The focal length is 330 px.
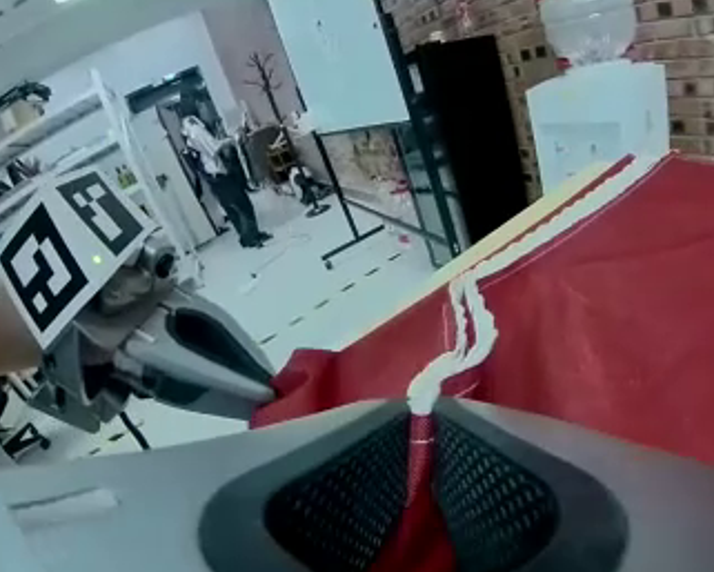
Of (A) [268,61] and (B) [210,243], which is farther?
(B) [210,243]

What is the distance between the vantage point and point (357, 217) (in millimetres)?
2773

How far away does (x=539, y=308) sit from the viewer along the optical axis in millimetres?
243

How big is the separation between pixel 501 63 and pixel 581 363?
1406 mm

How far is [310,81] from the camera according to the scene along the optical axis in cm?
155.0

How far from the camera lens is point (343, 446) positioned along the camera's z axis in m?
0.086

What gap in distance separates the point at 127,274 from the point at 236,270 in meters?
2.932

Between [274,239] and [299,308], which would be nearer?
[299,308]

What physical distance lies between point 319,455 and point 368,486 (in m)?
0.021

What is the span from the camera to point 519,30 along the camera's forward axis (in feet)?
3.135

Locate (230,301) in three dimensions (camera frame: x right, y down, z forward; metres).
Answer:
(-0.923, 0.124, 2.471)

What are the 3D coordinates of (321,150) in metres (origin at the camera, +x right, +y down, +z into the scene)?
(-0.243, -0.841, 2.021)

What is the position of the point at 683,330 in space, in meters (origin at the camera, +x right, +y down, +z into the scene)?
(0.214, 0.039, 0.163)

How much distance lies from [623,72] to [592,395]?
839mm

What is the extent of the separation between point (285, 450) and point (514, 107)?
152.6cm

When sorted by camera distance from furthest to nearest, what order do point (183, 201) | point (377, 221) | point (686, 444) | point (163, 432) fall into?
point (183, 201)
point (377, 221)
point (163, 432)
point (686, 444)

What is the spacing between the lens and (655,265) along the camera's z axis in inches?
8.42

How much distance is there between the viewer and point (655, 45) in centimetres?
58.4

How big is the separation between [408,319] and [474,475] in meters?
0.223

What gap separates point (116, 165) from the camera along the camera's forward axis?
2.544 m

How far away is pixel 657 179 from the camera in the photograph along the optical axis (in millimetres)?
305

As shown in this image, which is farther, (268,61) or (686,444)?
(268,61)

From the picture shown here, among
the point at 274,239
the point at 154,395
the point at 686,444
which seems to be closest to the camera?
the point at 686,444
